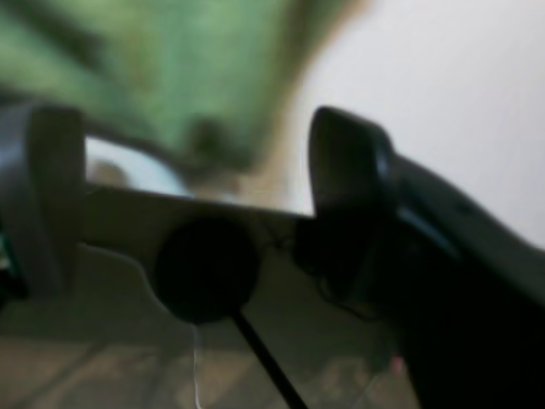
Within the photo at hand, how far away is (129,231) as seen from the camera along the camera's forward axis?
86.2cm

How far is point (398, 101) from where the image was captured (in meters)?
0.15

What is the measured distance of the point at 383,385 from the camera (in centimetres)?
119.9

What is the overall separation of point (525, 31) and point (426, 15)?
38 mm

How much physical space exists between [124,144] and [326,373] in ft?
3.55

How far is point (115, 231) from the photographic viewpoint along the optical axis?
852 mm

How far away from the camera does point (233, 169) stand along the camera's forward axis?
5.34 inches

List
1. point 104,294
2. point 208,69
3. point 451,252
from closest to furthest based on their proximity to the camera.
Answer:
point 451,252, point 208,69, point 104,294

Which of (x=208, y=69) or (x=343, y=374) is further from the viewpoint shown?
(x=343, y=374)

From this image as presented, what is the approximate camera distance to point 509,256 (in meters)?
0.07

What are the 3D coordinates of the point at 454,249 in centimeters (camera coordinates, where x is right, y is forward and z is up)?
(2.5, 7.3, -0.6)

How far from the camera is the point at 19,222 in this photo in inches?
2.88

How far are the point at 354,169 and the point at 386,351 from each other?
1.17 m

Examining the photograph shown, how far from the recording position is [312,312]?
1068 millimetres

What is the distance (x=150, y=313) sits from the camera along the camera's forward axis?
36.66 inches

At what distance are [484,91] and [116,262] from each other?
2.686 feet

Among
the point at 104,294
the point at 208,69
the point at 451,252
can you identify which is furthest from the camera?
the point at 104,294

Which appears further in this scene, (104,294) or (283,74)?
(104,294)

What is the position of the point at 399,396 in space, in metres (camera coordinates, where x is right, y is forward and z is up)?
(0.297, 1.227, -0.465)

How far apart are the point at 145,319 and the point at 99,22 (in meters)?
0.89

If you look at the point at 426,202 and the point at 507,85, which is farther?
the point at 507,85

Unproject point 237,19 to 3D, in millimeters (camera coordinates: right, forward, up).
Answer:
(-10, 123, 50)

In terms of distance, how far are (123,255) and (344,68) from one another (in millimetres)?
808
